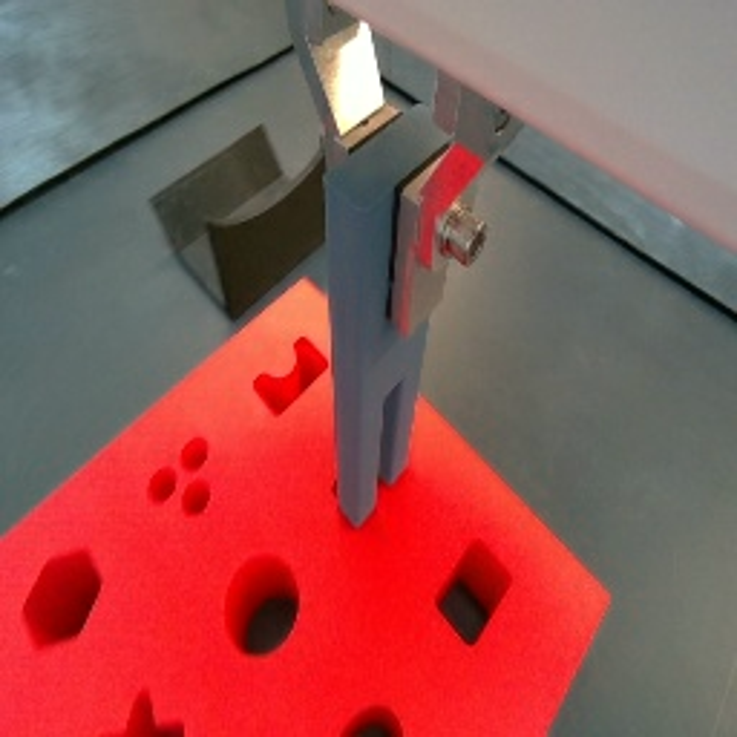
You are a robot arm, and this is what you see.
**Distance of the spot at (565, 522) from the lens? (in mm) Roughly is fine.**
282 mm

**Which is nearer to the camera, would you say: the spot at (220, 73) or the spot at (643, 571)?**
The spot at (643, 571)

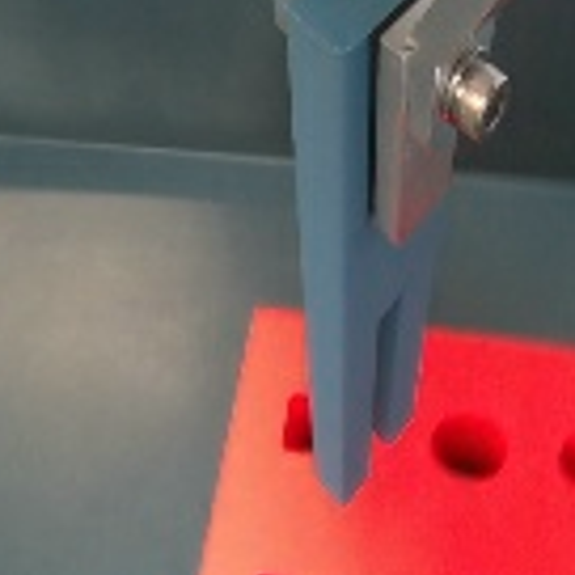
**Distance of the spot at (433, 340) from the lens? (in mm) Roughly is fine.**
345 mm

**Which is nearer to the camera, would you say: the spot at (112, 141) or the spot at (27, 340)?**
The spot at (27, 340)

